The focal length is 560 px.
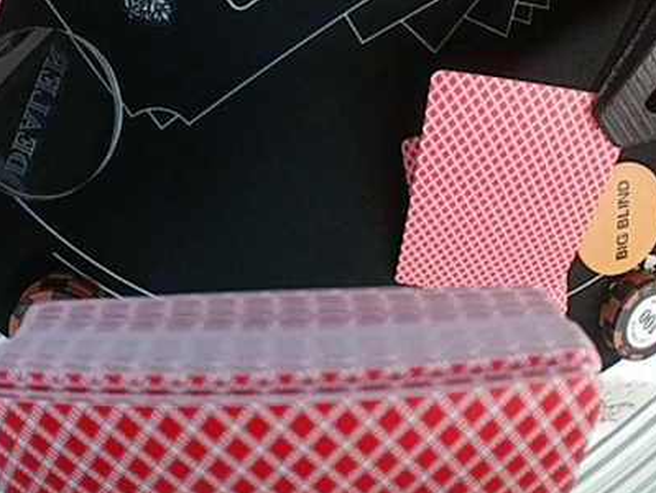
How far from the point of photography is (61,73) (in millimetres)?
162

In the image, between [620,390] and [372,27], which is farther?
[620,390]

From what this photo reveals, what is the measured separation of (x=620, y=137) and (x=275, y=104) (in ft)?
0.366

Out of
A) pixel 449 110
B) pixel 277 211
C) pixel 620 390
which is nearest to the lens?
pixel 449 110

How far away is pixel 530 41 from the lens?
0.612 feet

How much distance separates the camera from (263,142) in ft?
0.612

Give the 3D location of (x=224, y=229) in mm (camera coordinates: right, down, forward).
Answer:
(-37, -6, 195)

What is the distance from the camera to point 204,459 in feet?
0.154

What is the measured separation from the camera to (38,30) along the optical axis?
156 millimetres

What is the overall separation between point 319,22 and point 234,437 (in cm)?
15.9

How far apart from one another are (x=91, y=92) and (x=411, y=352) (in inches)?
6.12

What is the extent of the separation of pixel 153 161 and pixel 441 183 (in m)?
0.097

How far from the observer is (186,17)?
0.555 ft

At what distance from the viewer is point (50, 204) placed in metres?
0.183

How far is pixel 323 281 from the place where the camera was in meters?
0.207

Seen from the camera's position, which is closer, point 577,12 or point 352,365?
point 352,365

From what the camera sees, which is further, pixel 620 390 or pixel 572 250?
pixel 620 390

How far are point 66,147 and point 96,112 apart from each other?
1.6 cm

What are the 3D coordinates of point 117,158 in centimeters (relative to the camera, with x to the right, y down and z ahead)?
(-7.3, -3.0, 18.1)

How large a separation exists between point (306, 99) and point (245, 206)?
4.3 cm

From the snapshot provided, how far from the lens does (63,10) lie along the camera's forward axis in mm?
162

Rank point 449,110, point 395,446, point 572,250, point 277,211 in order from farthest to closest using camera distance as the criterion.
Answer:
1. point 277,211
2. point 572,250
3. point 449,110
4. point 395,446

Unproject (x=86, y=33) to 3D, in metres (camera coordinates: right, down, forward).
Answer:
(-0.081, -0.072, 0.166)
